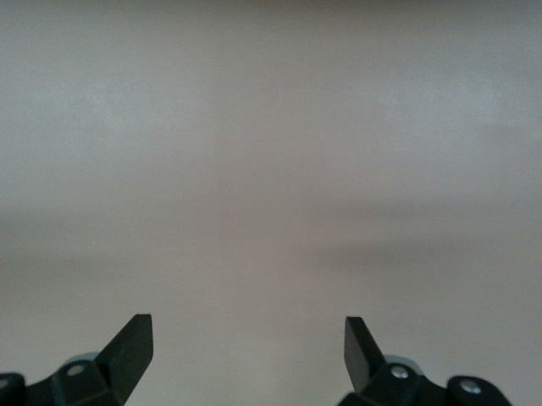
<question>Estimate the distance between the camera and the point at (221, 295). Tell me briefly.</question>
<answer>Its depth is about 60.6 centimeters.</answer>
<question>What's the depth of the point at (77, 362) in this frame? Tell me briefly.</question>
<answer>Close to 11.1 centimeters.</answer>
<question>What's the range from the camera to the point at (124, 306)? Tell me briefly.</question>
<answer>Around 60.1 centimeters.</answer>
